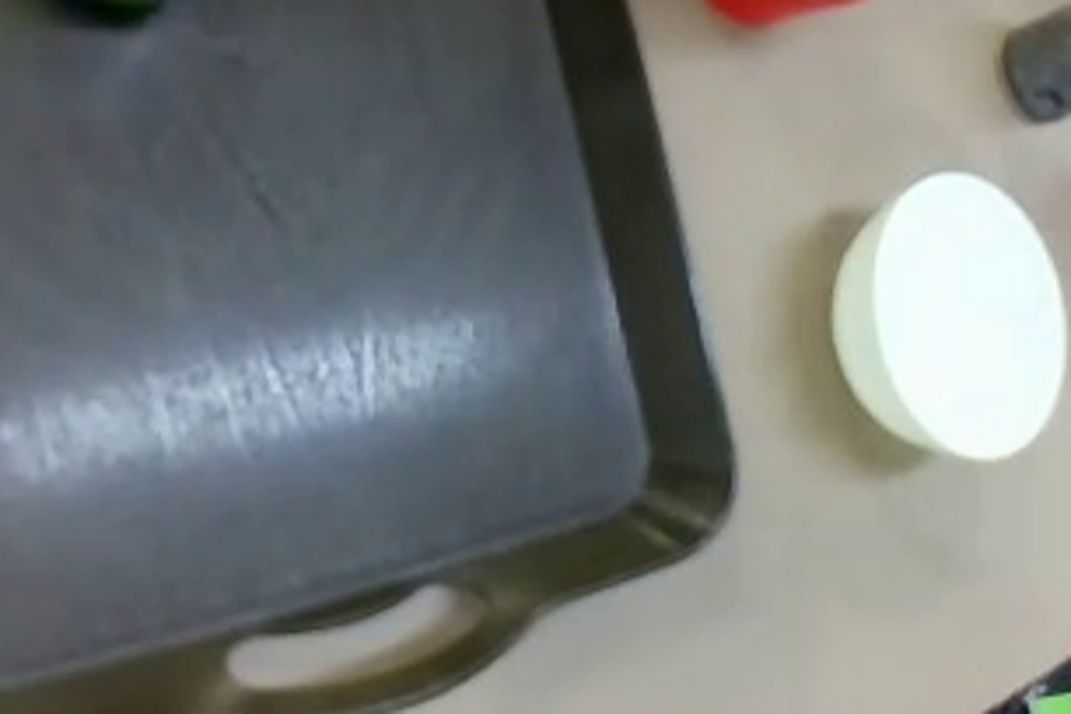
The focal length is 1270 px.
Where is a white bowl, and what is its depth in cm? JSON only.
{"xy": [950, 320], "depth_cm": 51.4}
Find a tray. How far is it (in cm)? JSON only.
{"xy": [257, 313], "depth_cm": 38.4}
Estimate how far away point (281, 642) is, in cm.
37.0
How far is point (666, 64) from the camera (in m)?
0.504
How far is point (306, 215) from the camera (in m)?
0.399
